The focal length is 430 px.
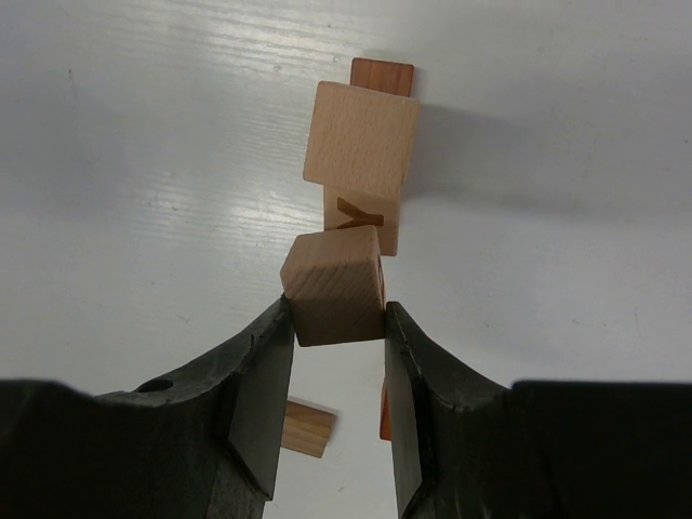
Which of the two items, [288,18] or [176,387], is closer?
[176,387]

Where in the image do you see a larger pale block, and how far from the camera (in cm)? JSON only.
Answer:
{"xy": [362, 135], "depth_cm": 12.6}

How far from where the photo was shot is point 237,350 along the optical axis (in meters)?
0.10

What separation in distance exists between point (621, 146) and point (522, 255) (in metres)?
0.07

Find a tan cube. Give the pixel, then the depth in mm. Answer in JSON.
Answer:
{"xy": [335, 283], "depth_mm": 133}

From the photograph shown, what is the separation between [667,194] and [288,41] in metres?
0.21

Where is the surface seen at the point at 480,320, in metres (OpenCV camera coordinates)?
(0.078, 0.039, 0.262)

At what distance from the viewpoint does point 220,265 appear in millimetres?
264

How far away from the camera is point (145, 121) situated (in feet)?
0.77

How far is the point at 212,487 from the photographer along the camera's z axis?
0.07m

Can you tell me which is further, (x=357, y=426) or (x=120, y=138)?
(x=357, y=426)

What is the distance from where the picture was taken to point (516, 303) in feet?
0.84

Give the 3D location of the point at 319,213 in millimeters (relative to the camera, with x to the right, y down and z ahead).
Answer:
(-20, -25, 246)

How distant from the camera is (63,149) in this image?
9.68 inches

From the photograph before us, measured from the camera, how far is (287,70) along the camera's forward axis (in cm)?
21.9

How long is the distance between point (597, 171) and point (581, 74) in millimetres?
50

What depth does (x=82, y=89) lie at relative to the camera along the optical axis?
232 mm

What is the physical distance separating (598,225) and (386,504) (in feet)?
0.84

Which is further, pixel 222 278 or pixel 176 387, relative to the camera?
pixel 222 278
